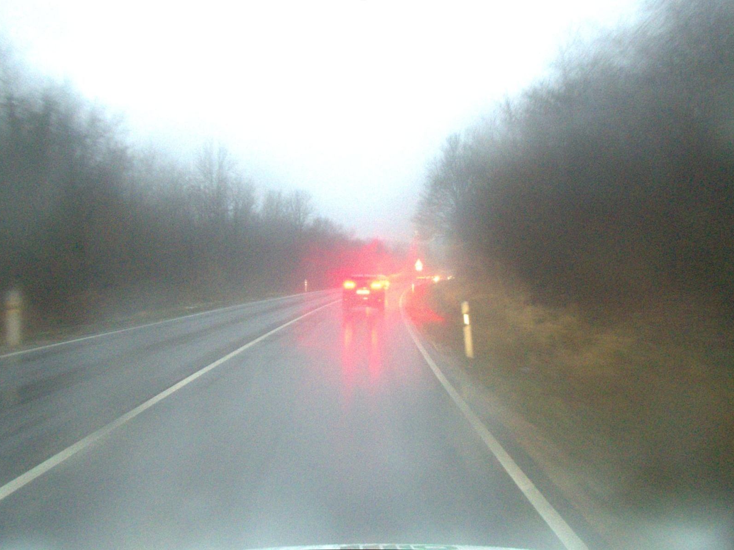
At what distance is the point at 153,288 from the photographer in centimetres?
4205

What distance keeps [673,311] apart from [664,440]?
26.5ft

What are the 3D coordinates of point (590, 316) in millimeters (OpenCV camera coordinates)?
(5289, 951, 17601)

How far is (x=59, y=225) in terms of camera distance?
1368 inches

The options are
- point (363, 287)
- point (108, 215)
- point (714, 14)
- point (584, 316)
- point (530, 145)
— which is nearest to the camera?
point (714, 14)

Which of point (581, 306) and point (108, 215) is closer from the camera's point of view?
point (581, 306)

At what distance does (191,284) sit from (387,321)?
2627 cm

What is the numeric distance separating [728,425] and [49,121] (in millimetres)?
30459

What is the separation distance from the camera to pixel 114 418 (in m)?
7.35

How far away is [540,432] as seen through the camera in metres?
7.67

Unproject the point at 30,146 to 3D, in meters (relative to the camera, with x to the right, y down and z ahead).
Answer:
(-14.34, -5.21, 31.44)

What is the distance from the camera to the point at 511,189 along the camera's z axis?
102 feet

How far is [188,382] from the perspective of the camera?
10.3 metres

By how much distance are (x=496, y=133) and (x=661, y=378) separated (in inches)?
876

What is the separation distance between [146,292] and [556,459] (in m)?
38.1

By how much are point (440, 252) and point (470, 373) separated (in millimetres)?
66392

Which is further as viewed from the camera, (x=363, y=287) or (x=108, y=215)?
(x=108, y=215)

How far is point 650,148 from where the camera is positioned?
16.6 ft

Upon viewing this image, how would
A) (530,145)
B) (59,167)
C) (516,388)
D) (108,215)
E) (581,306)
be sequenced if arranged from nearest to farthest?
1. (516,388)
2. (581,306)
3. (530,145)
4. (108,215)
5. (59,167)

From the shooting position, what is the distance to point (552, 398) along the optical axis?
10.3 m

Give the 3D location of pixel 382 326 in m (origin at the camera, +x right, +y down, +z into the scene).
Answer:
(0.62, 1.98, 29.74)

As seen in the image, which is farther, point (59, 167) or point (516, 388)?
point (59, 167)

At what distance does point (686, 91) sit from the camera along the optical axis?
484cm
